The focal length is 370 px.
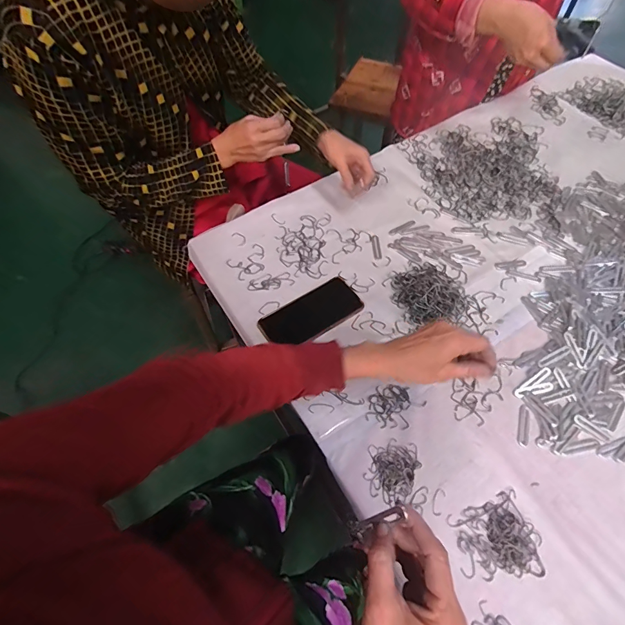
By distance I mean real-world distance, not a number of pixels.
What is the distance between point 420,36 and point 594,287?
700 millimetres

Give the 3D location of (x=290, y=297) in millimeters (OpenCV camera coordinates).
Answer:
(-39, -26, 646)

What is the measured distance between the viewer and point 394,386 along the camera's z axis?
0.568 meters

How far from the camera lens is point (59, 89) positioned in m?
0.492

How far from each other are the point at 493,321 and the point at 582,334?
134 millimetres

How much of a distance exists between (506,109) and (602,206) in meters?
0.356

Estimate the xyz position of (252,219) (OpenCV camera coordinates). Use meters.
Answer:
(-0.118, -0.184, 0.738)

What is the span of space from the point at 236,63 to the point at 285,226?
331mm

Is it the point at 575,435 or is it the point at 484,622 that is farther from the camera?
the point at 575,435

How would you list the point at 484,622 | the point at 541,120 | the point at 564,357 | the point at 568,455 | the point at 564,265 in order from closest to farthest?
1. the point at 484,622
2. the point at 568,455
3. the point at 564,357
4. the point at 564,265
5. the point at 541,120

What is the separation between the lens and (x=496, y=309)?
0.635 m

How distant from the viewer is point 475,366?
0.411 meters

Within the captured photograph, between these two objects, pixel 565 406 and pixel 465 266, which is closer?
pixel 565 406

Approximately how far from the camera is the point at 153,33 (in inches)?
22.10

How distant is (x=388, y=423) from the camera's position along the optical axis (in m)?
0.538

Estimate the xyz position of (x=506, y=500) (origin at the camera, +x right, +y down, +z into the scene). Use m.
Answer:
(0.253, 0.245, 0.486)

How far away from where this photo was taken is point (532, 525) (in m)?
0.470

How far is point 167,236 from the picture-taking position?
798 millimetres

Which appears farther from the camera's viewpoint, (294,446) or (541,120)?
(541,120)

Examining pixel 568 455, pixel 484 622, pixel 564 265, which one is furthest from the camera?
pixel 564 265

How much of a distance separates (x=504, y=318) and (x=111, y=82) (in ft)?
2.297

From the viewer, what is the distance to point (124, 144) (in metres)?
0.604

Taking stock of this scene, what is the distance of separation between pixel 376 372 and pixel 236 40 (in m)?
0.673
